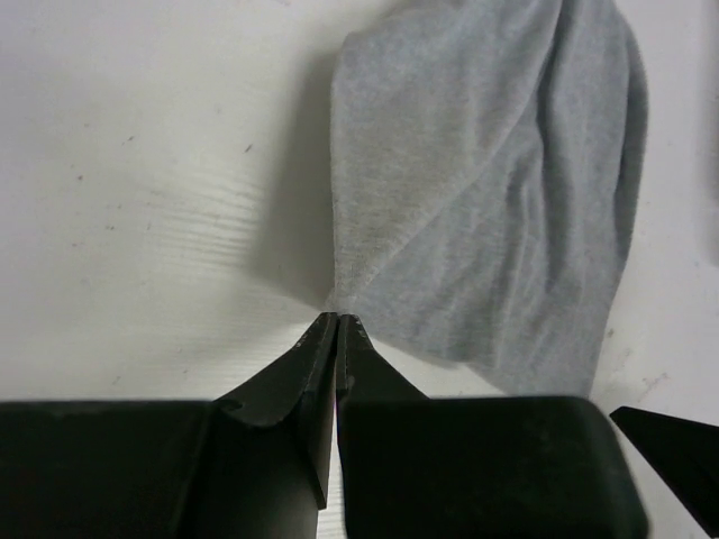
farther item, the spot at pixel (701,368) vs the spot at pixel (193,188) = the spot at pixel (701,368)
the spot at pixel (713,347) depth (from camera) = 466 mm
the spot at pixel (488,17) / the spot at pixel (32,180) distance = 297 mm
depth of the spot at pixel (32,180) = 182 mm
shallower of the spot at pixel (624,19) and the spot at pixel (488,17) = the spot at pixel (488,17)
the spot at pixel (157,284) depth (from camera) = 204 mm
measured distance the spot at pixel (624,19) to the spot at pixel (713,347) = 349 mm
